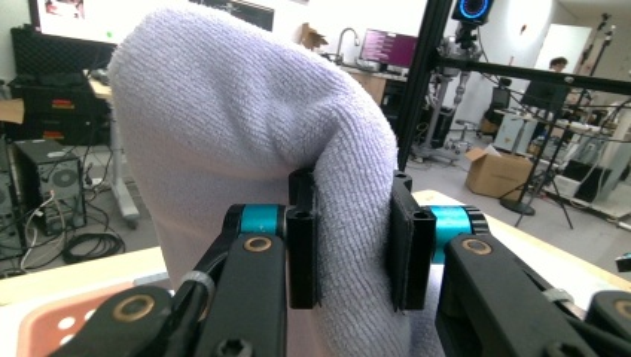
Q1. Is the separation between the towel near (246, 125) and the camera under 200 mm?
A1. Yes

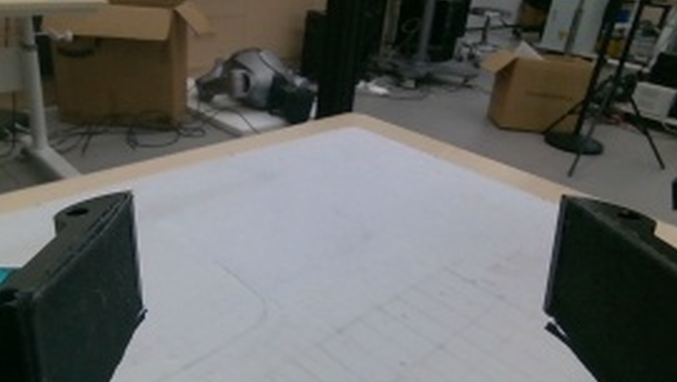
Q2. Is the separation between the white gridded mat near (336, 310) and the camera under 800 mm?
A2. Yes

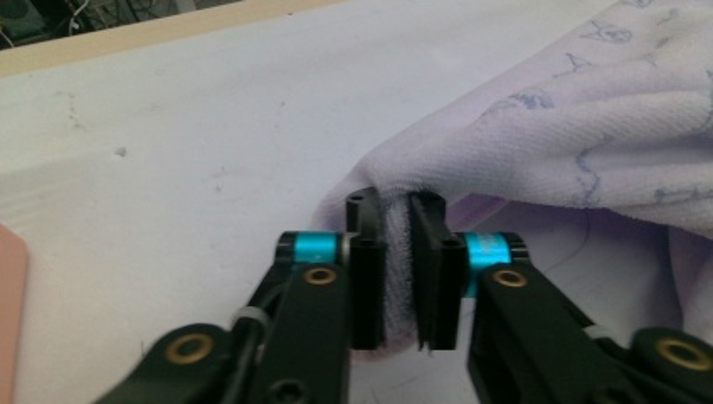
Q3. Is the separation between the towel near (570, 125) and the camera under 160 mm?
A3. Yes

